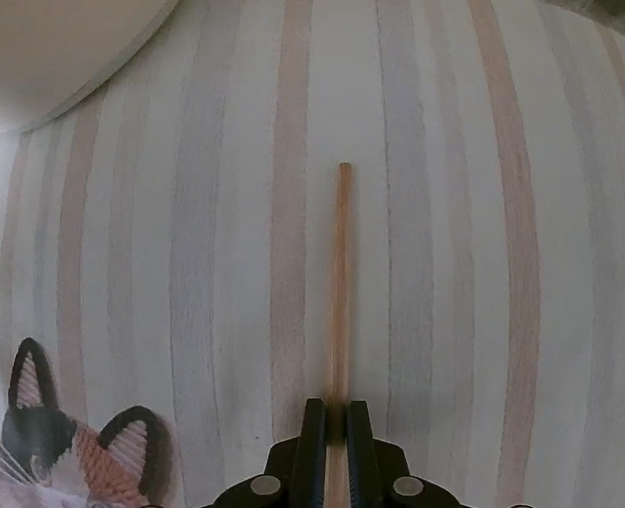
Query: What's the distance from my viewpoint to the spot at pixel 429,19, in inches? Digits only.
Result: 4.5
Query: Find the distance between the spot at pixel 357,244 and the spot at pixel 131,207. (in inches) Digits only.
Result: 2.9
Query: Give me the range from the camera to the spot at pixel 304,3. (in inches) Digits only.
Result: 4.6
Query: Please estimate how far the spot at pixel 429,19 lies from the spot at pixel 525,352. (in inches) Digits only.
Result: 4.8
